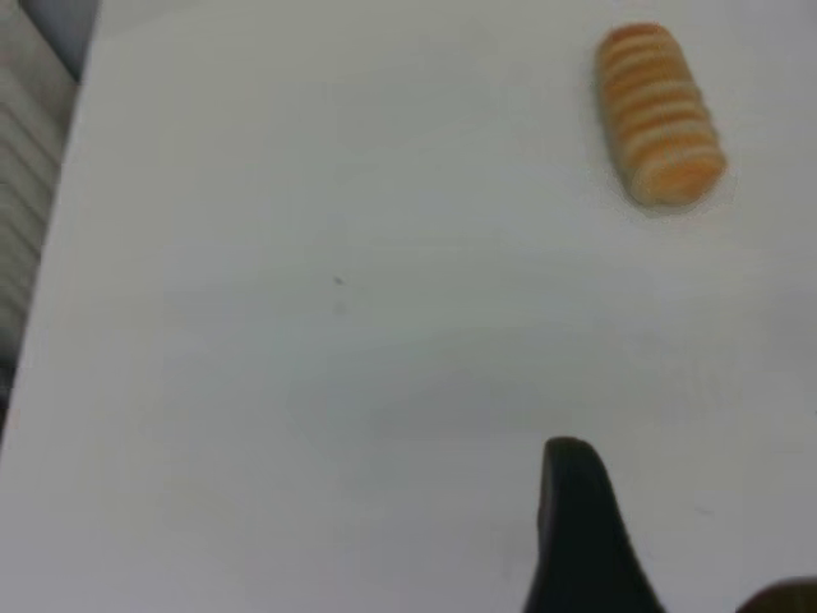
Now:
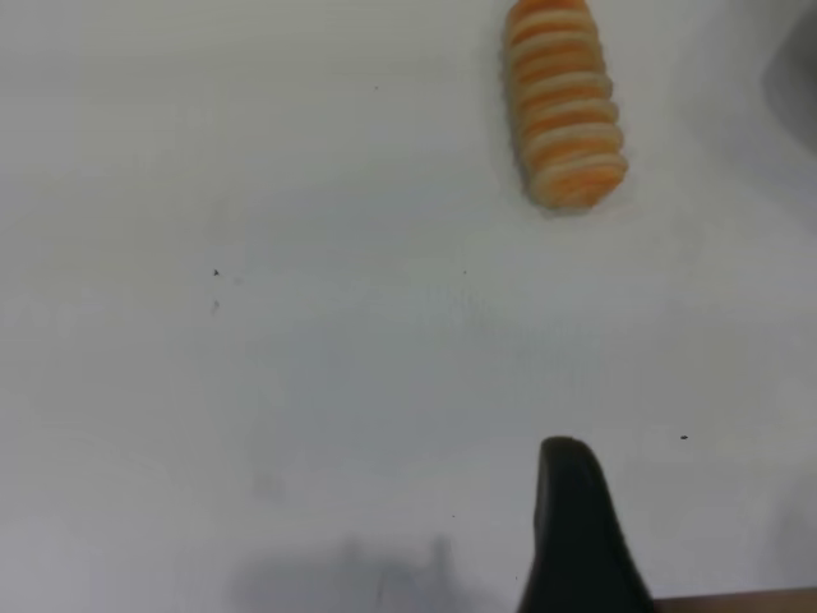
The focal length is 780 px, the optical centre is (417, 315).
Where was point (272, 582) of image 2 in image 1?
[397, 559]
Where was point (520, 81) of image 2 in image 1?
[613, 97]
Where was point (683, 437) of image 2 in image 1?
[815, 412]
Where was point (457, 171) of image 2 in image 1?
[559, 184]
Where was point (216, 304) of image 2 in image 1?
[339, 307]
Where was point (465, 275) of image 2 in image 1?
[573, 271]
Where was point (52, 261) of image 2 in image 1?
[196, 277]
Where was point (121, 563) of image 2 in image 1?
[253, 541]
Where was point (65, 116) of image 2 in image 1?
[210, 163]
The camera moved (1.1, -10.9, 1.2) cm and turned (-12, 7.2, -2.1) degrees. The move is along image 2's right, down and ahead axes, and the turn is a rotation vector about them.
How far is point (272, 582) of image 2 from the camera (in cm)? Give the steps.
Same point in image 1: (397, 559)
Lens distortion: small
Corrected for the turn = (397, 559) rotated by (12, -7.2, 2.1) degrees = (295, 387)
Shift in y = 387 - 582 = -195 px
Pixels from centre = 387 - 315 = 72 px
Depth = (focal length · move down - pixels from centre · move ahead) / shift = (780 · (-10.9) - 72 · 1.2) / (-195) = (-8502 - 86.4) / (-195) = -8588.4 / (-195) = 44.0 cm
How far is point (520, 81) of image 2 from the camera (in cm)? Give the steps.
Same point in image 1: (613, 97)
Lens distortion: small
Corrected for the turn = (613, 97) rotated by (12, -7.2, 2.1) degrees = (534, -79)
Shift in y = -79 - 81 = -160 px
Pixels from centre = -79 - 315 = -394 px
Depth = (focal length · move down - pixels from centre · move ahead) / shift = (780 · (-10.9) - (-394) · 1.2) / (-160) = (-8502 - (-472.8)) / (-160) = -8029.2 / (-160) = 50.2 cm
